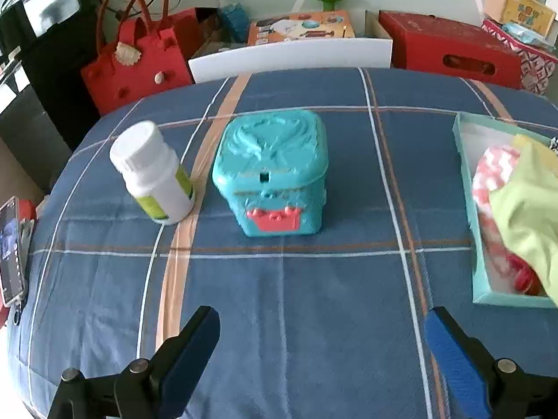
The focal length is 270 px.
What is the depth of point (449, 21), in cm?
53.5
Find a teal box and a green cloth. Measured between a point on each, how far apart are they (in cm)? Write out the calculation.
Teal box: pixel (271, 165), depth ≈ 17.2 cm
Green cloth: pixel (532, 209), depth ≈ 16.2 cm
Difference in the image plane ≈ 19.7 cm
Depth difference = 17.2 − 16.2 = 1.0 cm
Total distance = √(difference in the image plane² + depth difference²) = √(19.7² + 1.0²) = 19.7 cm
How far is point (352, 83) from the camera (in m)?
0.377
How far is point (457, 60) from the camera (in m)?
0.462
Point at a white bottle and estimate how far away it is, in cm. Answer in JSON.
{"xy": [150, 169], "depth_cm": 19.5}
